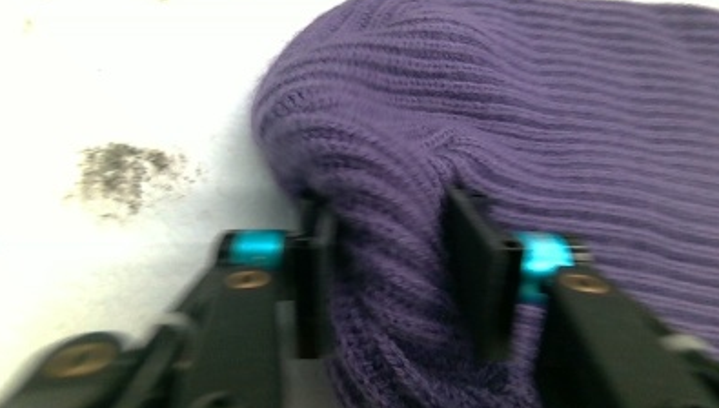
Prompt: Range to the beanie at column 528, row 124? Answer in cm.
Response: 11.4 cm

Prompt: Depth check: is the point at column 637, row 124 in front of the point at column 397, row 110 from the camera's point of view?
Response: no

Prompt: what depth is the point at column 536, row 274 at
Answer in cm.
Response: 7.7 cm

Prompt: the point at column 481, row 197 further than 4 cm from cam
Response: yes

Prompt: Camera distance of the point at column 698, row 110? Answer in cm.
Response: 15.5 cm

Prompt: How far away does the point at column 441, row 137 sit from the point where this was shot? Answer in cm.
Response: 9.7 cm

